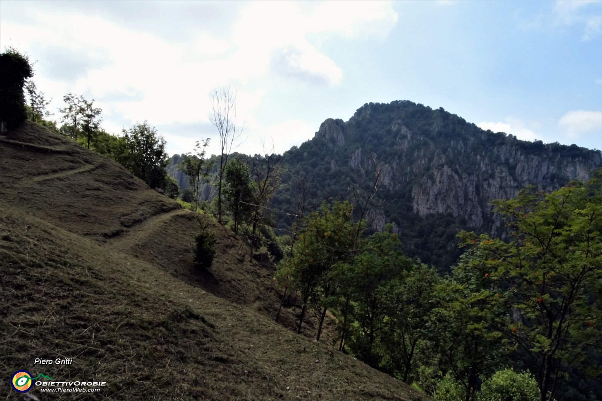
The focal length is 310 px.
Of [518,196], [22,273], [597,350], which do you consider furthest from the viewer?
[518,196]

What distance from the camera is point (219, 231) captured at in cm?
2150

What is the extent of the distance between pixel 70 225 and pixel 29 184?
399 cm

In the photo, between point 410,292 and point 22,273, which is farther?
point 410,292

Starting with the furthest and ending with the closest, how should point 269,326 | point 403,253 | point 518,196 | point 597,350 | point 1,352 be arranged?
point 403,253 > point 269,326 > point 518,196 > point 597,350 > point 1,352

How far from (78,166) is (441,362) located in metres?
21.6

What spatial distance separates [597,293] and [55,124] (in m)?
51.0

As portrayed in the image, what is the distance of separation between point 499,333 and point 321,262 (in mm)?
6177

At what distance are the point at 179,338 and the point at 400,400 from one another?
17.5ft

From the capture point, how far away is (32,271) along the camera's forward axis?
5.48 m

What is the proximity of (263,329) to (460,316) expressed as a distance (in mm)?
5949

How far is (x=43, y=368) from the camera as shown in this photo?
12.4 feet

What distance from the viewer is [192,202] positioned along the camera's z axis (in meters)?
45.3

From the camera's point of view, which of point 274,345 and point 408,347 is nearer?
point 274,345

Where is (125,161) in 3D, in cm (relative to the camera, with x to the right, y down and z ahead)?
(-1736, -382, 3045)

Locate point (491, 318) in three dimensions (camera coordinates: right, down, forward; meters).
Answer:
(5.16, 3.21, 8.36)

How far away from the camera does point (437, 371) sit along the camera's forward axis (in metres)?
12.1

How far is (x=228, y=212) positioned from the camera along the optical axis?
27469 mm

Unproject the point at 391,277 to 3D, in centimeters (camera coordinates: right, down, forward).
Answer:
(356, 301, 1206)

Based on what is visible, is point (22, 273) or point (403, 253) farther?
point (403, 253)

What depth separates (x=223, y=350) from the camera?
6.43 meters

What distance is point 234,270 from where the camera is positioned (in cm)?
1747

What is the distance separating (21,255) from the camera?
227 inches
